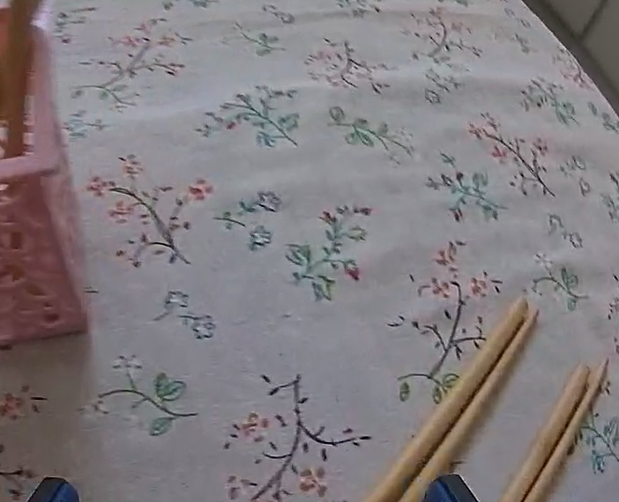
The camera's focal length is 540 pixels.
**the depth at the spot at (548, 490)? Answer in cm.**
Close to 20.0 cm.

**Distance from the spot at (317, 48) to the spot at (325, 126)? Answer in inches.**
Roughly 2.8 in in a straight line.

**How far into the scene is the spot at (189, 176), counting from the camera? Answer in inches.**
That's 9.5 in.

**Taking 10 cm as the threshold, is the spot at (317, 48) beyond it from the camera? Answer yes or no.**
yes

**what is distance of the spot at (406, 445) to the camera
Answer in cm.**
The spot at (406, 445) sits about 19.7 cm away.

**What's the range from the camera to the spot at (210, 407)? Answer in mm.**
The camera is 188 mm from the spot at (210, 407).

